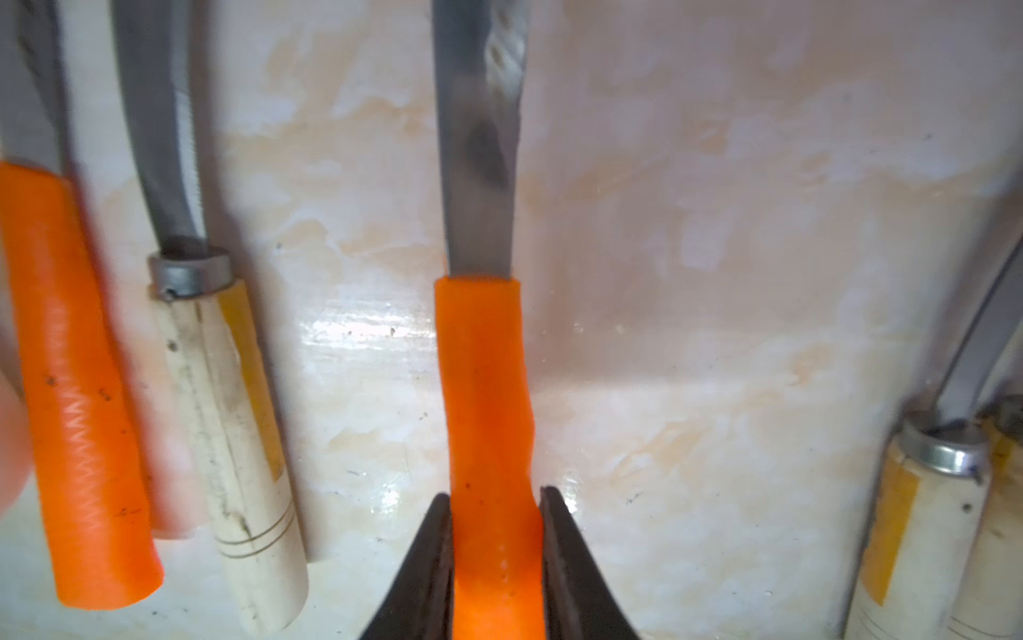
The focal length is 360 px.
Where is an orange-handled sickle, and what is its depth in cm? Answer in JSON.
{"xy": [495, 514], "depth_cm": 7.9}
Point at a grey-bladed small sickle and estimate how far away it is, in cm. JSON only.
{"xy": [151, 23], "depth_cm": 8.0}
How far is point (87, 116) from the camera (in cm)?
9.2
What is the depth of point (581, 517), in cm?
14.3
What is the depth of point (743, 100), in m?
0.088
